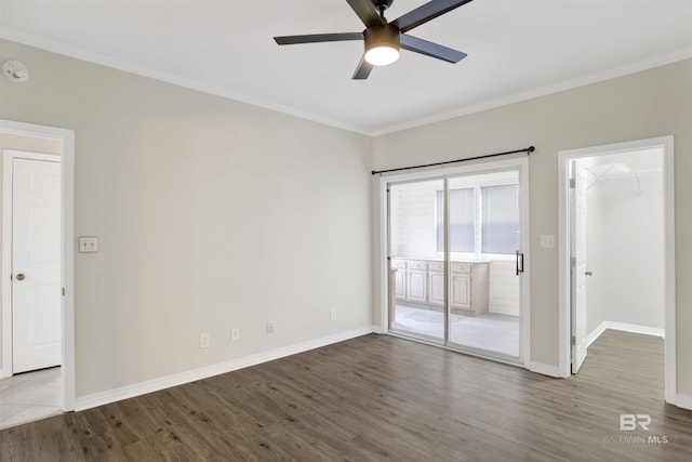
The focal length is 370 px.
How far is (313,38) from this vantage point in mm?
2105

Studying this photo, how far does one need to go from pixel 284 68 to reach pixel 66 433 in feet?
10.7

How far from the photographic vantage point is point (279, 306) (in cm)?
420

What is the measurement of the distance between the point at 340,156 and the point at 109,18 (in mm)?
2848

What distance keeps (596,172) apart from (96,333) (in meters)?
5.82

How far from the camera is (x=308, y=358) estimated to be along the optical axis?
13.6ft

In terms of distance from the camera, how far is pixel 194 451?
238cm

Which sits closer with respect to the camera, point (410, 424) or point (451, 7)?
point (451, 7)

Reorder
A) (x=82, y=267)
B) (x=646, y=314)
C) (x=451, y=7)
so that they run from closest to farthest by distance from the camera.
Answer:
(x=451, y=7)
(x=82, y=267)
(x=646, y=314)

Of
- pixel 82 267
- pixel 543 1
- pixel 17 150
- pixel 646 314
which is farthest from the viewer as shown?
pixel 646 314

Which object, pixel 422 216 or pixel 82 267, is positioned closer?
pixel 82 267

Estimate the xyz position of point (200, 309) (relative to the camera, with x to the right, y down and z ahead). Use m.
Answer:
(-1.41, 0.77, 3.57)

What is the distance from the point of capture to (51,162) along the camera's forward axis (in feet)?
12.8

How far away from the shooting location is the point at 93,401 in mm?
2963

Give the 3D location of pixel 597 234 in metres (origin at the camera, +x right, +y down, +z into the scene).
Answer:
(3.34, 0.04, 4.88)

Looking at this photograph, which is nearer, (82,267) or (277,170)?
(82,267)

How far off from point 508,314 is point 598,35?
9.05 feet

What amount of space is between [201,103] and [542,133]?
3.39 m

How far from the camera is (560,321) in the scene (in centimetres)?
355

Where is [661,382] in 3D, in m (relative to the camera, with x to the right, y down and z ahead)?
(2.89, 1.39, 3.37)

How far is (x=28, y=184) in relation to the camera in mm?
3773

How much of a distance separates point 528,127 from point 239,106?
3.01 metres

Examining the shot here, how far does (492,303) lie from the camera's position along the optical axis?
430 cm
